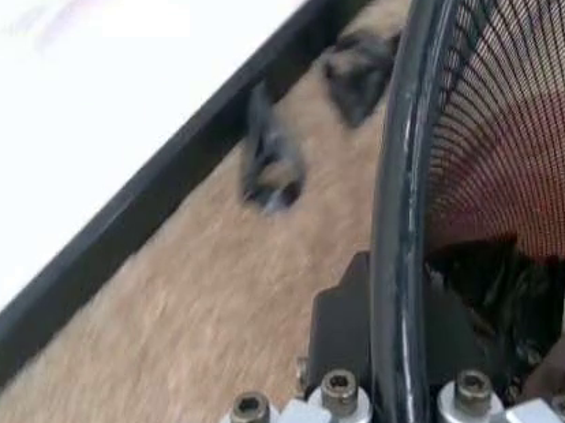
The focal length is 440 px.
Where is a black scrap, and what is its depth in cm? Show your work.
Location: (268, 148)
Opposite edges: (244, 148), (298, 148)
Size in the image = 298 - 244 = 54 px
Physical size ≈ 4.4 cm
Depth = focal length · physical size / size in the image = 440 · 4.4 / 54 = 35.9 cm
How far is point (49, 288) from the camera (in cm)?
28.6
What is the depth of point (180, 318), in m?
0.334
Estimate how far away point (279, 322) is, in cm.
34.3
